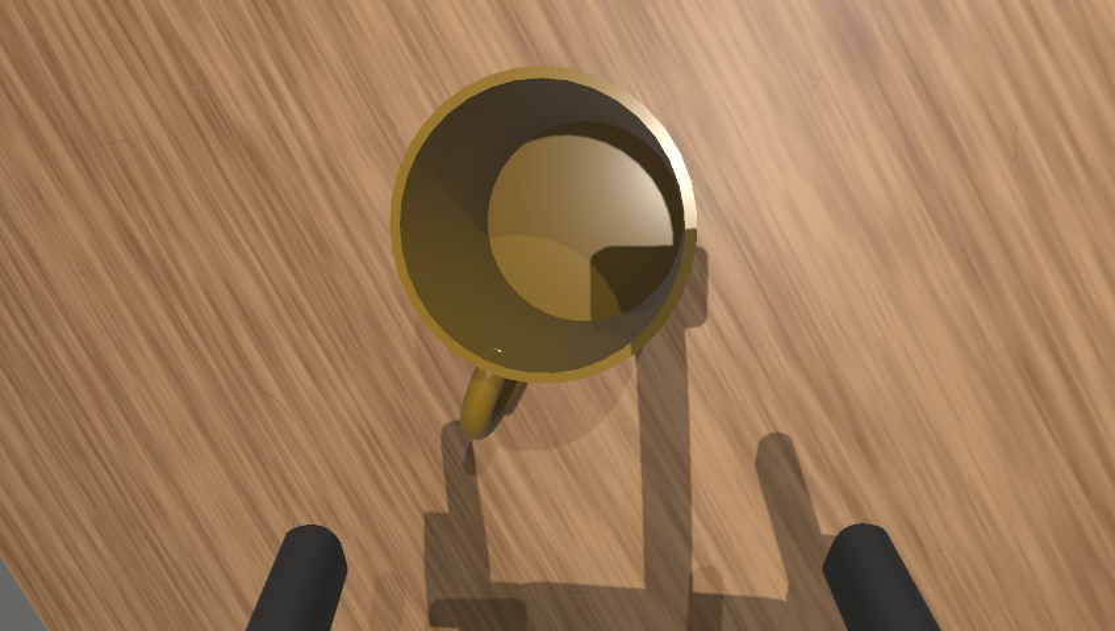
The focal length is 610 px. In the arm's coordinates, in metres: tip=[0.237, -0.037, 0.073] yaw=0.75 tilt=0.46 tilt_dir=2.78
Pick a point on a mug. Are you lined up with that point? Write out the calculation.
Mug: pixel (541, 230)
Spot straight below the gripper: (631, 386)
Gap right in the picture ≈ -0.037 m
Gap up in the picture ≈ 0.064 m
Picture right, in the arm's axes = (cos(yaw), sin(yaw)) = (cos(0.75), sin(0.75)) = (0.732, 0.682)
Picture up, in the arm's axes = (-sin(yaw), cos(yaw)) = (-0.682, 0.732)
Move = gap right × picture right + gap up × picture up = -0.037 × (0.732, 0.682) + 0.064 × (-0.682, 0.732) = (-0.071, 0.022) m
New position = tip + move = (0.237, -0.037) + (-0.071, 0.022) = (0.166, -0.015) m
Distance to move = √((-0.071)² + 0.022²) = 0.074 m
Lined up (within 0.02 m)? 0.074 ≥ 0.02, so no
